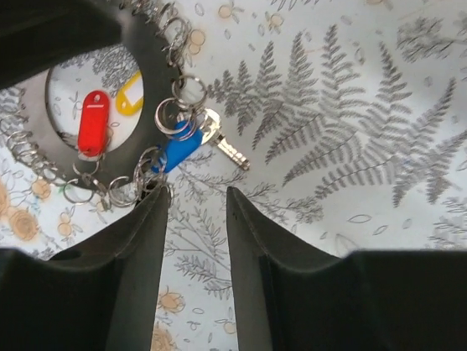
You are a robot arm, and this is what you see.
If this photo were flipped vertically, which side of the blue tag @ (177,149) would the red key @ (95,112) appear on, right or left?
Answer:
left
If the red key @ (95,112) slid into the blue tag @ (177,149), which way would the blue tag @ (177,149) get knocked from the camera's view, left or right?
Answer:
right
To slide the yellow tag @ (128,102) to the nearest side edge of the photo, which way should it move, right or left?
Answer:
left
